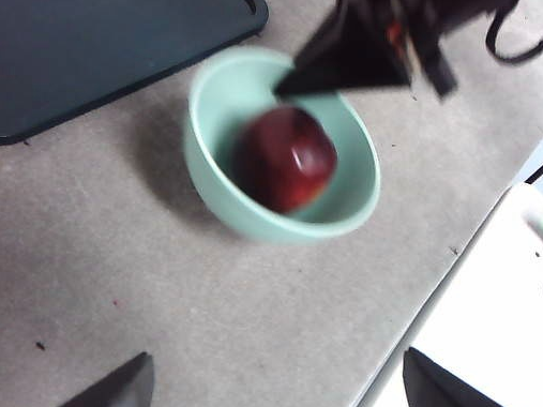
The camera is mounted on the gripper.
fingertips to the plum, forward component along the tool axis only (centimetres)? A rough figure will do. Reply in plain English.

The plum lies ahead of the gripper tips, along the gripper axis, by 18 cm.

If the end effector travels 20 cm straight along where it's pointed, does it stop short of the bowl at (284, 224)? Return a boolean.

False

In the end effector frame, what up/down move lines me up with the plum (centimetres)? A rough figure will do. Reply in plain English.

In the gripper's frame, the plum sits relative to its pointing line, up or down, at 2 cm up.

